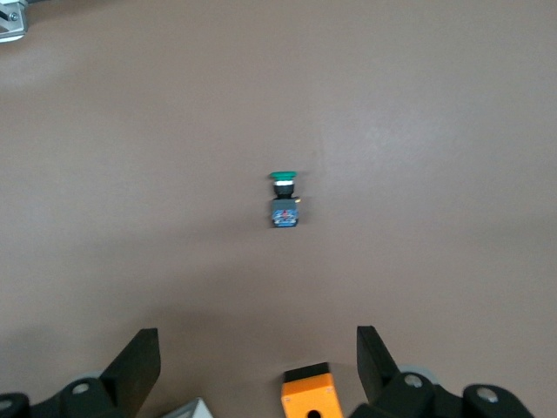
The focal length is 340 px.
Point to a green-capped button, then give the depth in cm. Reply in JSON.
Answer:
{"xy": [283, 200], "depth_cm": 47.2}

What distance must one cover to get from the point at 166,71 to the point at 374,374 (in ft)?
1.65

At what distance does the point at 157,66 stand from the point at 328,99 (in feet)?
0.85

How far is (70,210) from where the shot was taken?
1.713ft

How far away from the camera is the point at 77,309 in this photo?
1.756 feet

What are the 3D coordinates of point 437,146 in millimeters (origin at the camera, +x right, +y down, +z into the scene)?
(225, -91, 480)

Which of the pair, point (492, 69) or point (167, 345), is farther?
point (167, 345)

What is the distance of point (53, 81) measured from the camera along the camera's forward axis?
0.51 meters

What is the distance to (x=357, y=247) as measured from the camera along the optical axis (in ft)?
1.64

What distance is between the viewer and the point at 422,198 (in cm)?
48.7

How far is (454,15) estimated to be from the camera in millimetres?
463

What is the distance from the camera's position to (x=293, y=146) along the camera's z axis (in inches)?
19.41

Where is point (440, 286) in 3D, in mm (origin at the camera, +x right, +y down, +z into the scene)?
(237, 112, 496)

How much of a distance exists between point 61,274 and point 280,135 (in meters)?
0.41

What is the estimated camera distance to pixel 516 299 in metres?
0.49

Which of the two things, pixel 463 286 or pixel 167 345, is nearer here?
pixel 463 286

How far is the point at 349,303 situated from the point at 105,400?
44.6cm

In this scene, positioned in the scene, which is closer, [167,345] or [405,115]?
[405,115]
